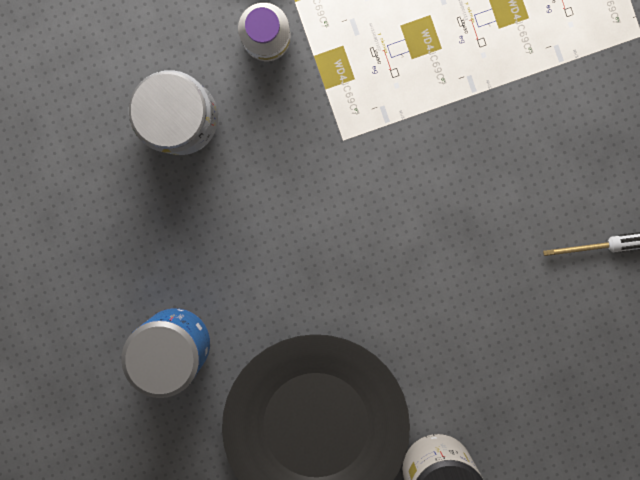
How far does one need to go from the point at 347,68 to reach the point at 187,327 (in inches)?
11.39

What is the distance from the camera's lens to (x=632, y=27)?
3.874ft

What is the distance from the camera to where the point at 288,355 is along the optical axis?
1.180m

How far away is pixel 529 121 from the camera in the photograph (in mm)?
1185

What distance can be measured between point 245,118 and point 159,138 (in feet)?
0.425

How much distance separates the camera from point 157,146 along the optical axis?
3.538 ft

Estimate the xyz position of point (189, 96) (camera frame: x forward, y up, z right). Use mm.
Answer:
(1076, 123, -111)

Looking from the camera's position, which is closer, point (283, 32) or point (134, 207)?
point (283, 32)

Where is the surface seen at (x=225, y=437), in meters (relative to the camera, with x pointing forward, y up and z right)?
(1.179, -0.185, -0.088)

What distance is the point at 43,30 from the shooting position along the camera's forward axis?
1181mm

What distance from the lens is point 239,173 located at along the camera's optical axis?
118.7cm

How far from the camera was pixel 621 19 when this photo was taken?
1.180 metres

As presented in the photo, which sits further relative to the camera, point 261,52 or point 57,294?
point 57,294

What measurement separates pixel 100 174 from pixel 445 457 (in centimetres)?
41.4

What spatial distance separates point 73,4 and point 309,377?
41.5 cm

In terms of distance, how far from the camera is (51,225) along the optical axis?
1.189m
